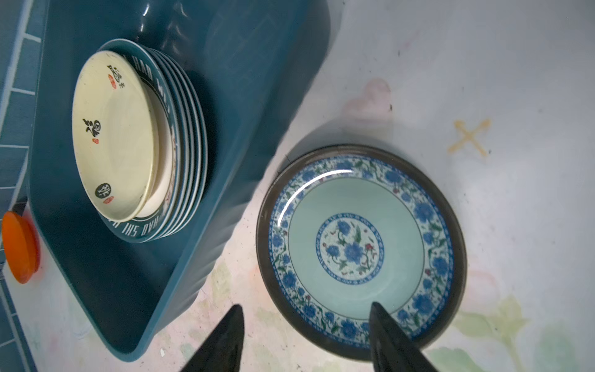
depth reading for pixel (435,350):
6.0 inches
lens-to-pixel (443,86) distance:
5.4 inches
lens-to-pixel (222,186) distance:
4.8 inches
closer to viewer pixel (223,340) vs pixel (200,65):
Pixel (223,340)
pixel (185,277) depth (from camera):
6.0 inches
